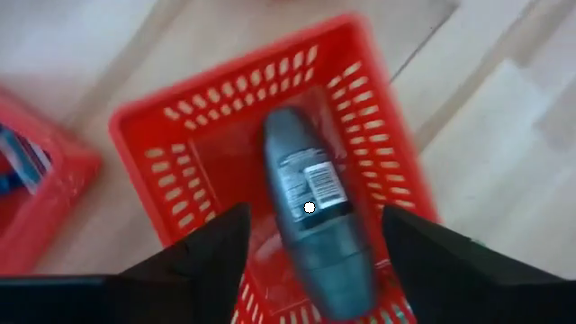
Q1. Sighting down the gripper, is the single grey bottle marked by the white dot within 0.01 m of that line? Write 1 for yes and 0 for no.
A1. 0

